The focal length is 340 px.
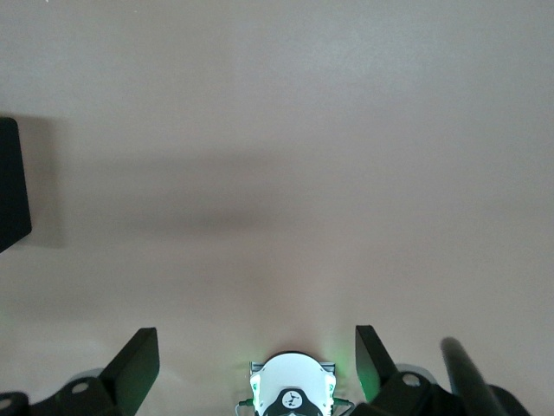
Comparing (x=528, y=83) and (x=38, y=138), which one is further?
(x=38, y=138)

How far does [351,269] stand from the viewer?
0.67 meters

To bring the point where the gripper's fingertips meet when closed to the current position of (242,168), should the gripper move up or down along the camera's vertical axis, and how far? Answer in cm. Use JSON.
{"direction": "up", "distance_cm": 13.4}

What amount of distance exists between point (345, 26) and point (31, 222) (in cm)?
69.3

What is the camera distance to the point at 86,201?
0.65 m

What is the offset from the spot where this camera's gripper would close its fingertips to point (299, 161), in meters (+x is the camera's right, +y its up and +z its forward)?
(0.048, 0.146, 0.441)

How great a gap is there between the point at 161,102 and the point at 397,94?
15.99 inches

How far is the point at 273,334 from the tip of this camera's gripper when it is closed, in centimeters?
59.9

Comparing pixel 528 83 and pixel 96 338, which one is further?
pixel 96 338

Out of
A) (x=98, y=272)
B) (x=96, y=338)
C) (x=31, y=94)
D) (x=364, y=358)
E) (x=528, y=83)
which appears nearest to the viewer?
(x=364, y=358)

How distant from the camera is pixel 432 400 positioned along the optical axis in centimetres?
9.8

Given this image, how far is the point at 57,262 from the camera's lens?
27.12 inches

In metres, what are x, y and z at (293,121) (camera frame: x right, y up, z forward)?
(0.026, 0.152, 0.583)

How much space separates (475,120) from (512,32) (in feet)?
0.46

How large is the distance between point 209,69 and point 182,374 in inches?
25.95

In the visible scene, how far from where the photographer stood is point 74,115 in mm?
595

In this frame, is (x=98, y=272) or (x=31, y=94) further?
(x=98, y=272)

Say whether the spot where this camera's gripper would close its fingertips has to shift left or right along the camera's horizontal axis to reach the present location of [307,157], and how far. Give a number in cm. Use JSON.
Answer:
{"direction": "right", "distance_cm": 6.2}

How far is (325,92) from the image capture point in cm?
56.7

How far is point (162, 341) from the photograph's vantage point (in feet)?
2.43

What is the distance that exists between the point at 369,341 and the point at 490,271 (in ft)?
2.13

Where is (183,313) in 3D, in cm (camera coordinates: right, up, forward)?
(-20.4, -22.2, 71.5)

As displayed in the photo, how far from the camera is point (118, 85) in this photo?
22.65 inches

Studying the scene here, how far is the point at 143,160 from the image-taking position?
0.61 m

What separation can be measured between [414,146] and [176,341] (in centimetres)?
63.5

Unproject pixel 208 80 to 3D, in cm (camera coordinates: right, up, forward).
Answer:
(-12.1, 21.9, 56.7)

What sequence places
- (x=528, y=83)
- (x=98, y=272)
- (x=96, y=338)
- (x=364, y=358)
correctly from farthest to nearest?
(x=96, y=338), (x=98, y=272), (x=528, y=83), (x=364, y=358)
